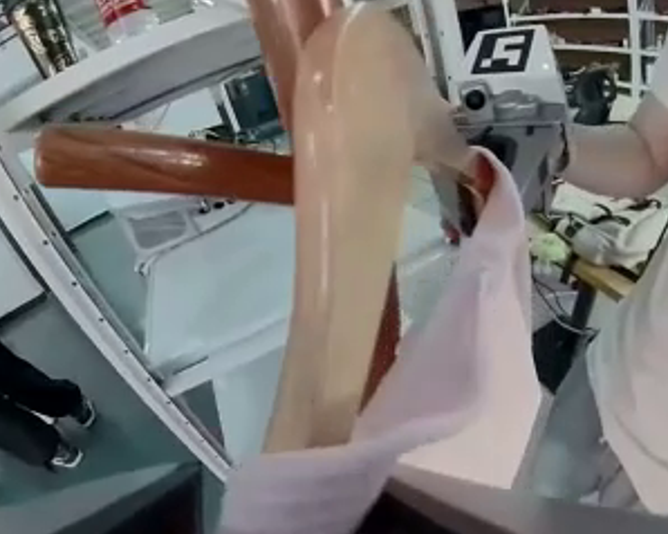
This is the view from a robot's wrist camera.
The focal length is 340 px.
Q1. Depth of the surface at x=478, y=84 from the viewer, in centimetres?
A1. I'd say 31.0 cm.

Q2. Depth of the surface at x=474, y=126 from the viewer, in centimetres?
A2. I'd say 32.6 cm.

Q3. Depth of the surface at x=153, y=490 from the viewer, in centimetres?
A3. I'd say 7.2 cm.

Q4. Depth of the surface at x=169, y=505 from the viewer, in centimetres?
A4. I'd say 7.3 cm.

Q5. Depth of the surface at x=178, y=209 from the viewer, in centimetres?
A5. I'd say 91.2 cm.

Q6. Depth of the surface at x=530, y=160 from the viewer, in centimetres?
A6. I'd say 28.0 cm.

